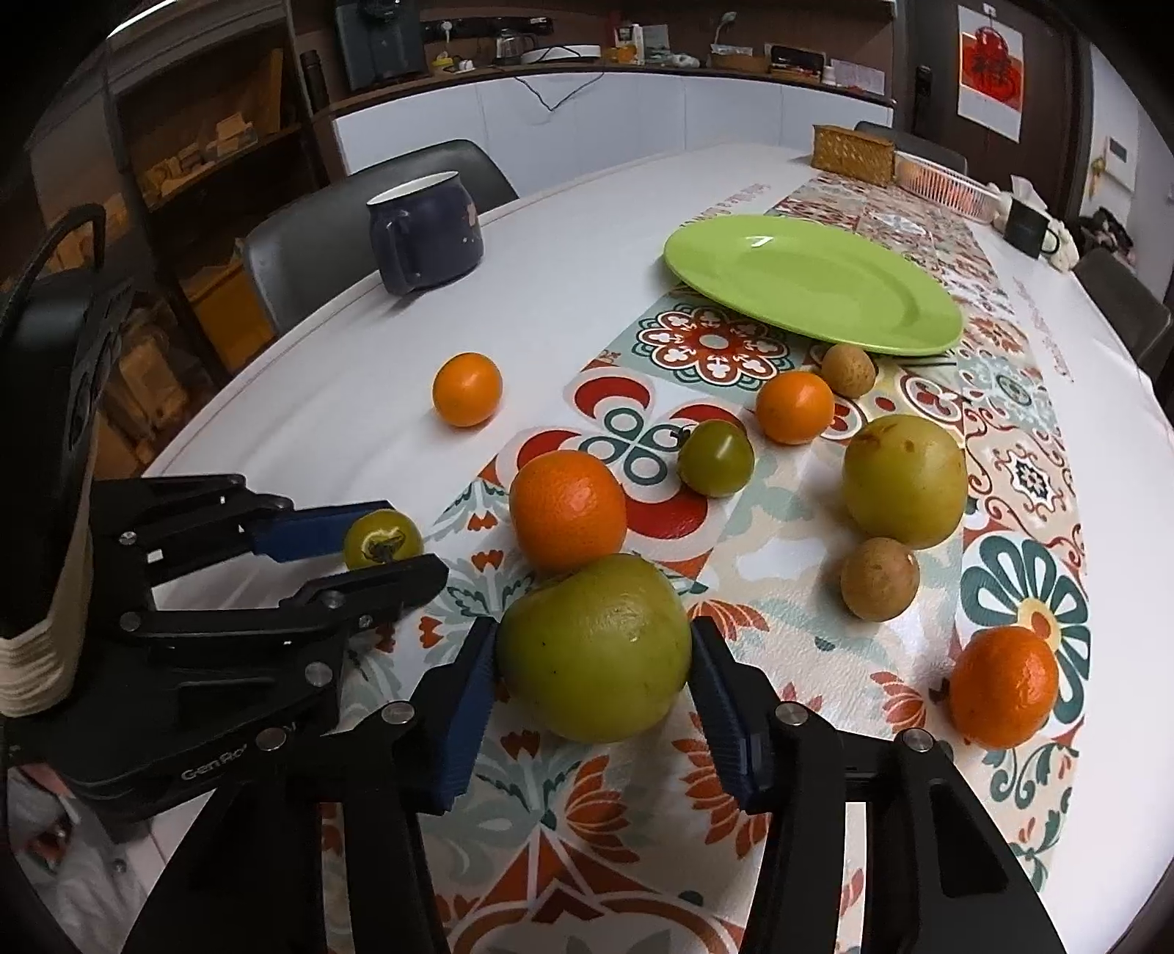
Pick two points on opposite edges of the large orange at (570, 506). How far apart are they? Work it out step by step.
Real size ≈ 3.5 cm
Endpoints: (514, 531), (620, 485)
Size in pixels = √((620 - 514)² + (531 - 485)²) = 116 px
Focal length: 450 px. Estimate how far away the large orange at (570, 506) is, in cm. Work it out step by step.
Distance = focal length × real size / size in pixels = 450 × 3.5 / 116 = 13.6 cm
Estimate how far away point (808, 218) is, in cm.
38.2
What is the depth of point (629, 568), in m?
0.11
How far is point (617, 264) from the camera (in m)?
0.30
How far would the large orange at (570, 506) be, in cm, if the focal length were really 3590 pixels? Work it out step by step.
Distance = focal length × real size / size in pixels = 3590 × 3.5 / 116 = 108.3 cm
